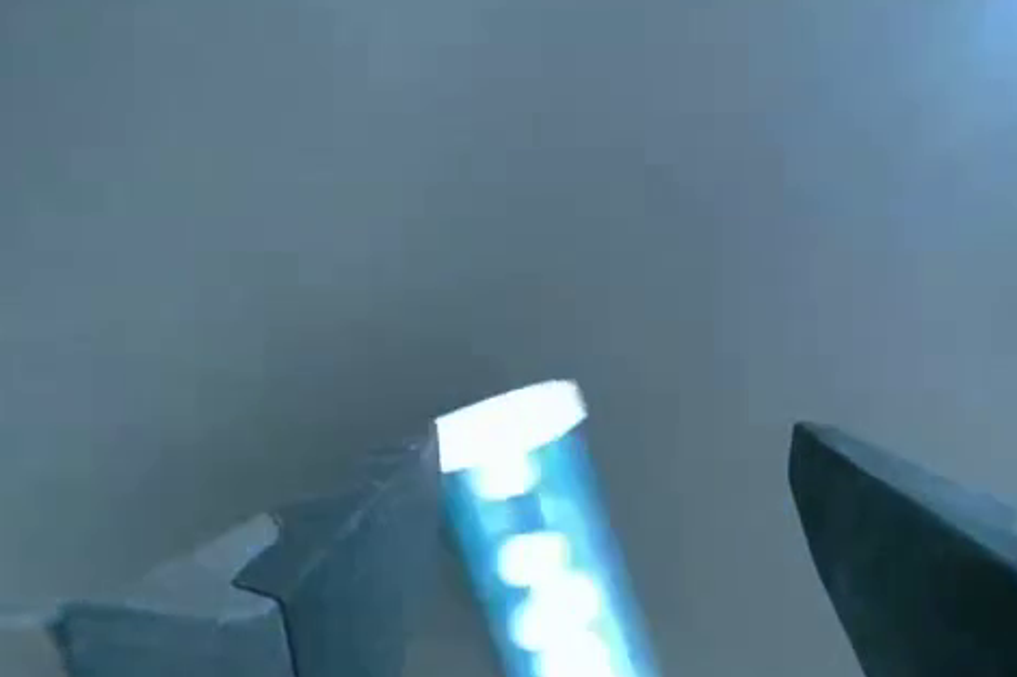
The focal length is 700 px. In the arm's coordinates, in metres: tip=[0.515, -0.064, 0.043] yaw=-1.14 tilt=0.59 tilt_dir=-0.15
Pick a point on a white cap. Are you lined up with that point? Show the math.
White cap: pixel (513, 420)
Spot straight below the gripper: (565, 454)
Error right in the picture ~ -0.010 m
Error up in the picture ~ 0.006 m
Picture right, in the arm's axes = (cos(yaw), sin(yaw)) = (cos(-1.14), sin(-1.14)) = (0.418, -0.909)
Picture up, in the arm's axes = (-sin(yaw), cos(yaw)) = (0.909, 0.418)
Move = error right * picture right + error up * picture up = -0.010 * (0.418, -0.909) + 0.006 * (0.909, 0.418) = (0.001, 0.012) m
New position = tip + move = (0.515, -0.064) + (0.001, 0.012) = (0.516, -0.052) m
Length of the move = sqrt(0.001**2 + 0.012**2) = 0.012 m
Lined up (within 0.02 m)? 0.012 < 0.02, so yes
